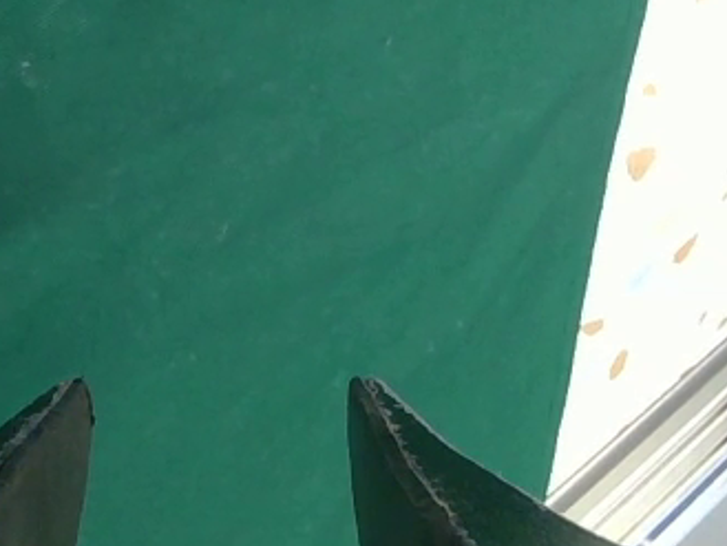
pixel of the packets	not in this picture
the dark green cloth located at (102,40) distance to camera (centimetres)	17
